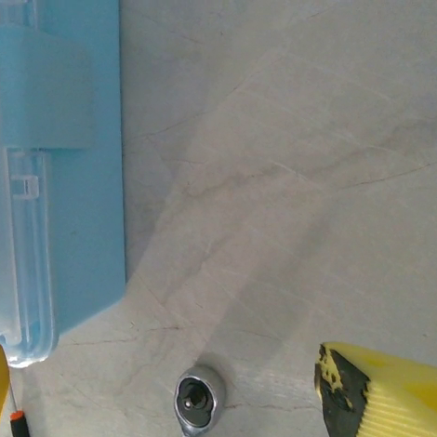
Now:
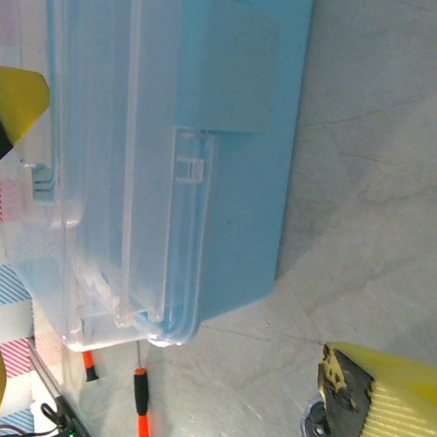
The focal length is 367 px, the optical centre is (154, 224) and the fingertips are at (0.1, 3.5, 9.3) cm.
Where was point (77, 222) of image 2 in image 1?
out of view
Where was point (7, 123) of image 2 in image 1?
out of view
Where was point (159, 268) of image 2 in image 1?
[9, 289]
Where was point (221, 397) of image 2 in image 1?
[103, 410]
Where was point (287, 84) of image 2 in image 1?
[109, 102]
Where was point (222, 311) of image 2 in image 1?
[82, 320]
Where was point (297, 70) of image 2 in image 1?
[116, 90]
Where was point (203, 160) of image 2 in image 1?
[37, 176]
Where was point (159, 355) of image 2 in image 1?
[34, 390]
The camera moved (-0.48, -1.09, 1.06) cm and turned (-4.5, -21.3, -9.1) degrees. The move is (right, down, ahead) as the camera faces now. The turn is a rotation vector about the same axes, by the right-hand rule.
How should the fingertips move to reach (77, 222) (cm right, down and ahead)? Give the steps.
Same point in image 1: out of view, so can't triangulate
Depth: about 16.5 cm
Right of the camera = (x - centre x) * depth / focal length = (77 - 154) * 16.5 / 367 = -3.5 cm
Down from the camera = (y - centre y) * depth / focal length = (222 - 224) * 16.5 / 367 = -0.1 cm
From the fingertips = (right, down, depth) - fingertips = (-3.5, -0.1, 16.5) - (0.1, 3.5, 9.3) = (-3.6, -3.6, 7.2) cm
Is that point where the fingertips would close? no
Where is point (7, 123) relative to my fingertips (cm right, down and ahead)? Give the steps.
Same point in image 1: out of view, so can't triangulate
Depth: about 16.1 cm
Right of the camera = (x - centre x) * depth / focal length = (7 - 154) * 16.1 / 367 = -6.4 cm
Down from the camera = (y - centre y) * depth / focal length = (123 - 224) * 16.1 / 367 = -4.4 cm
From the fingertips = (right, down, depth) - fingertips = (-6.4, -4.4, 16.1) - (0.1, 3.5, 9.3) = (-6.5, -7.9, 6.8) cm
Is that point where the fingertips would close? no
